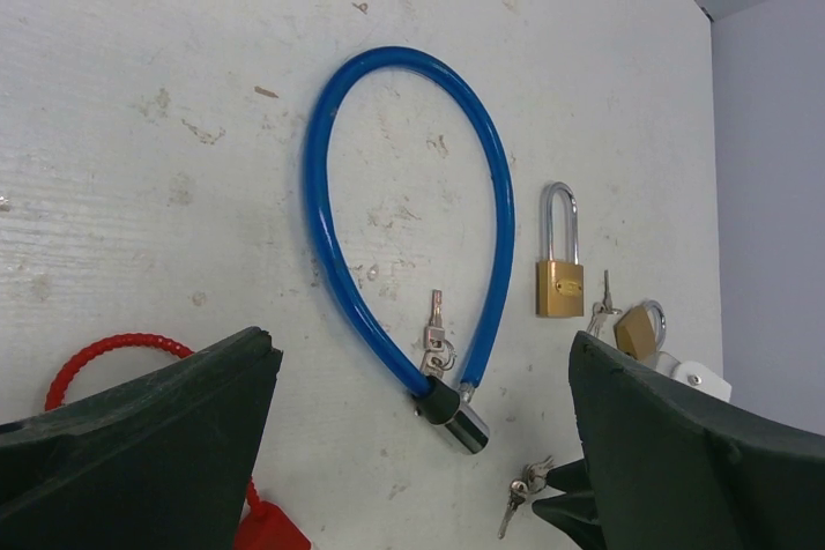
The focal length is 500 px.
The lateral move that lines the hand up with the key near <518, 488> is 6.8 cm to the right.
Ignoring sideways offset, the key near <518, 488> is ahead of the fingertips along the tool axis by 3.9 cm.
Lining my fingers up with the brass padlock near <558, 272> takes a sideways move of 10.4 cm to the right.
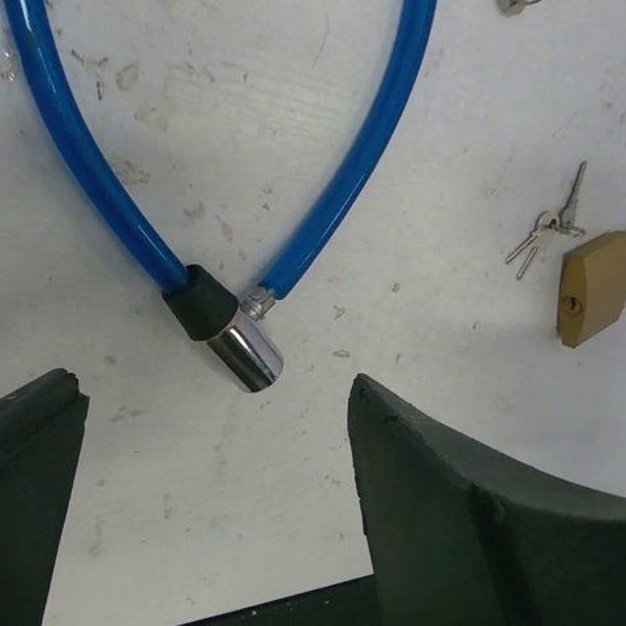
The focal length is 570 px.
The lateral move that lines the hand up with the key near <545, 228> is 19.4 cm to the right.
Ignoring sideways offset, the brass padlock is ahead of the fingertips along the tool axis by 16.4 cm.
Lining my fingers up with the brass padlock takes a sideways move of 24.2 cm to the right.
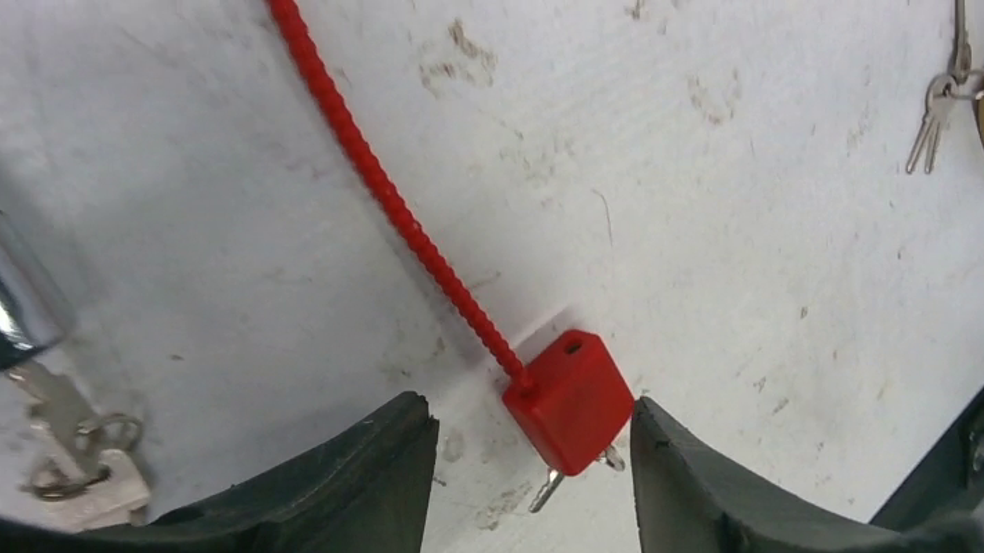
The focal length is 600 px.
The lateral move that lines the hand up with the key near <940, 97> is 18.4 cm to the right.
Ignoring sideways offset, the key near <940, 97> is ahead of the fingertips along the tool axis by 18.0 cm.
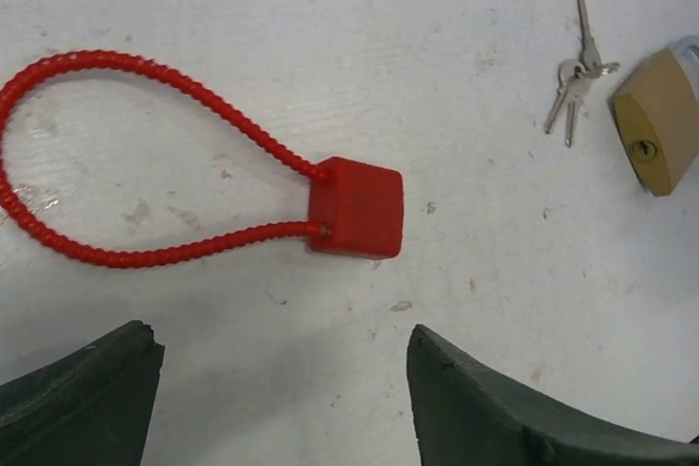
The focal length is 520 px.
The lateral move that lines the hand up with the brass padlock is 20.5 cm to the right.
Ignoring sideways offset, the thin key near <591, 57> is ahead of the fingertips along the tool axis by 18.2 cm.
